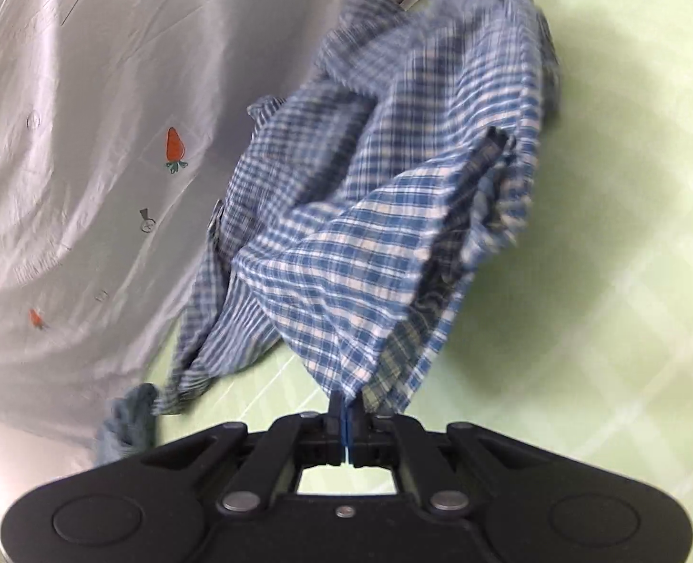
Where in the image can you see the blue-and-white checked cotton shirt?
[379, 229]

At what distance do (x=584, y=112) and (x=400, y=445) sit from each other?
0.760 ft

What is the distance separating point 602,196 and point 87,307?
0.784 m

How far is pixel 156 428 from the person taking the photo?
0.528 metres

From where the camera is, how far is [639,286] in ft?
0.408

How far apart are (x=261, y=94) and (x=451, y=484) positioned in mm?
520

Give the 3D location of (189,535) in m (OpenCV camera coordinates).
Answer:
(-0.025, 0.039, 0.040)

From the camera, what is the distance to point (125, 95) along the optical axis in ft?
1.210

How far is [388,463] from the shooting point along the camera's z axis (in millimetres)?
85

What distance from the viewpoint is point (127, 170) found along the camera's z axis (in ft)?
1.450

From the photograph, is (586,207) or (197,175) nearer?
(586,207)

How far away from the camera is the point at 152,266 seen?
0.567 meters

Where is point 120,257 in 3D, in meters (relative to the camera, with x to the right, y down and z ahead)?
(-0.399, -0.050, 0.531)

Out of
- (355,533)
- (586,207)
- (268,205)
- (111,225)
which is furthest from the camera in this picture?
(111,225)

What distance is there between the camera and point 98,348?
641 mm

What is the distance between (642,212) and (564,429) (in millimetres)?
117

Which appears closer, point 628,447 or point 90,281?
point 628,447

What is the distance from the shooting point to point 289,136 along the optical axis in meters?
0.347
